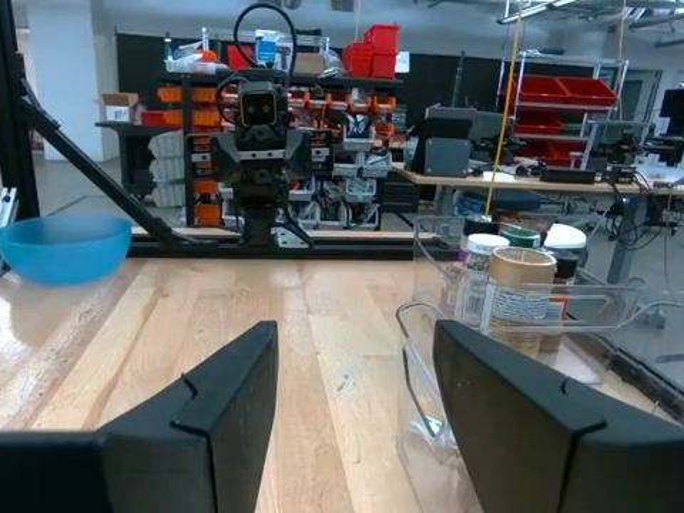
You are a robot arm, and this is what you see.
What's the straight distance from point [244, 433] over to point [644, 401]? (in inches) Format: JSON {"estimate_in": 18.9}
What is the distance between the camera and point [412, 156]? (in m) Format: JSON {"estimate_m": 2.418}
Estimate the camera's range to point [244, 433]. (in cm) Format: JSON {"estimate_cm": 7.3}
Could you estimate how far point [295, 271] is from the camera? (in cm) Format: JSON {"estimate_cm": 70.4}
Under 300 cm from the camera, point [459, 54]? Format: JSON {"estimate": false}
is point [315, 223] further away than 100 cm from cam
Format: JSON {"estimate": true}
